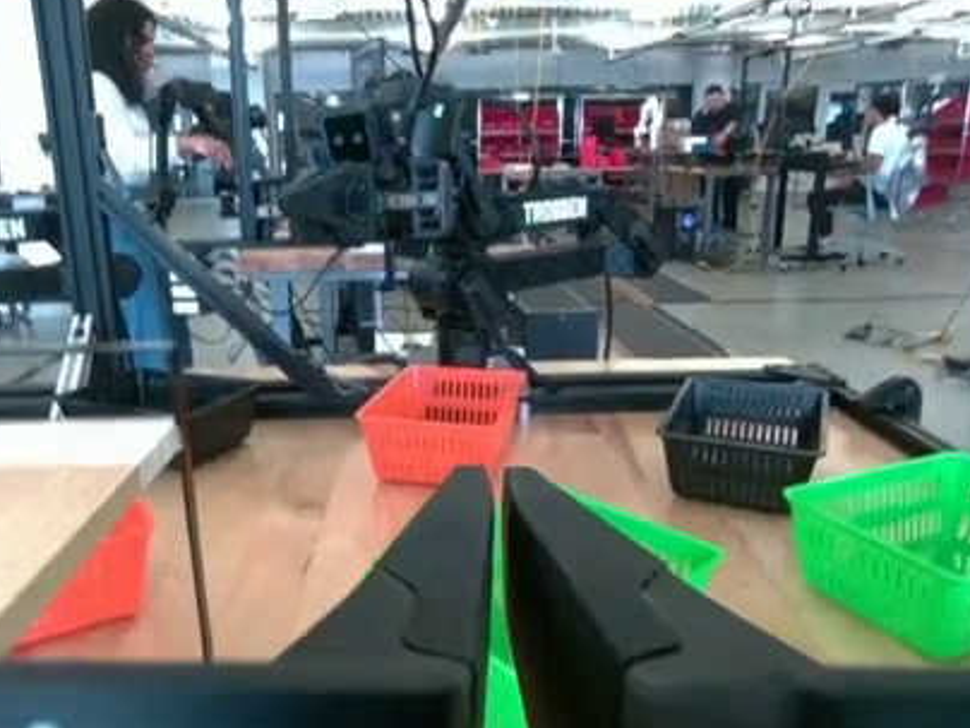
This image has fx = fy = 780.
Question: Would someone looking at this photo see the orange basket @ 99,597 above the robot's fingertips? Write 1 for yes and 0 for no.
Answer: 0

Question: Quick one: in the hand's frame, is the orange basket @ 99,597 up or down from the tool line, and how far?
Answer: 8.9 inches down

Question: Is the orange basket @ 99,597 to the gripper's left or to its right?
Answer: left

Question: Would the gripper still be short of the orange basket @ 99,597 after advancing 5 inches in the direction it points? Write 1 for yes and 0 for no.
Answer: 1

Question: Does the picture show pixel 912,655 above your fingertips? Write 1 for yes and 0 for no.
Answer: 0

